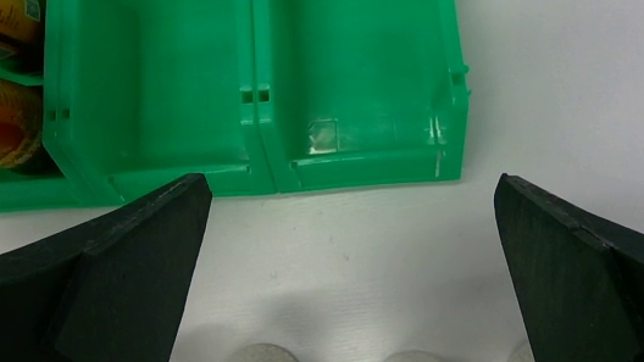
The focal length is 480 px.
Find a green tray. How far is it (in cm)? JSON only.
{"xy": [267, 48], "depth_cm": 28.2}
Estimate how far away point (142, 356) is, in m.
0.105
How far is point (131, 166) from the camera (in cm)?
34.3
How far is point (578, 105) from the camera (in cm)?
34.0
